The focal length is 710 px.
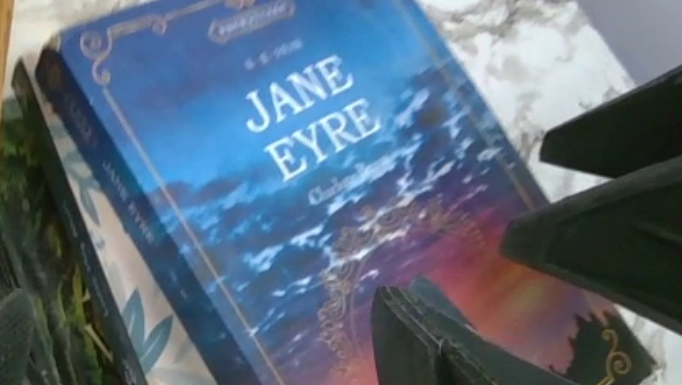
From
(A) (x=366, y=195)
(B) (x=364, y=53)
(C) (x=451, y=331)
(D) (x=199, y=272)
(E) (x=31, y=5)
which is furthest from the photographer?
(E) (x=31, y=5)

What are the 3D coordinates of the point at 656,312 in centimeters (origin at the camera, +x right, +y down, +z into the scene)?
(8.4, 3.3, 20.6)

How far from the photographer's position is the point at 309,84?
0.258m

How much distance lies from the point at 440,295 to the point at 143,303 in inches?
4.08

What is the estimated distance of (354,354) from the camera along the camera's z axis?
22.9cm

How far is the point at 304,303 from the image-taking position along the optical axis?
0.738 ft

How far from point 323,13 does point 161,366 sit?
0.143m

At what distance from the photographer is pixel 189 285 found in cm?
21.1

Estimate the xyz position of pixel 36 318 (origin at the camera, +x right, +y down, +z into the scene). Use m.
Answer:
(-0.110, 0.046, 0.242)

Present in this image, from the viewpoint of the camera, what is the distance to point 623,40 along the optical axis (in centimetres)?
66.2

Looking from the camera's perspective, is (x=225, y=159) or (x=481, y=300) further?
(x=481, y=300)

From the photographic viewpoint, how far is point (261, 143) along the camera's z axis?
238 mm

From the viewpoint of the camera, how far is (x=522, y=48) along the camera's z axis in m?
0.554

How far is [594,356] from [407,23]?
147 mm

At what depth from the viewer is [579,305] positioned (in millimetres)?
289

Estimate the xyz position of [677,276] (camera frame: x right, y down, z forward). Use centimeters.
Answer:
(8.9, 2.3, 20.5)

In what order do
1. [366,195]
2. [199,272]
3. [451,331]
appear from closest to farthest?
[451,331], [199,272], [366,195]

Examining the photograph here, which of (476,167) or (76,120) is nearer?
(76,120)

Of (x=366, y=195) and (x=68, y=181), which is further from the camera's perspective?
(x=366, y=195)

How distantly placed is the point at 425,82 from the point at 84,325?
0.526 feet

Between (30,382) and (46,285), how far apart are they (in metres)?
0.038

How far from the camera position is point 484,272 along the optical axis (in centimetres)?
27.1

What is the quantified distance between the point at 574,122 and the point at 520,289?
7.0 cm
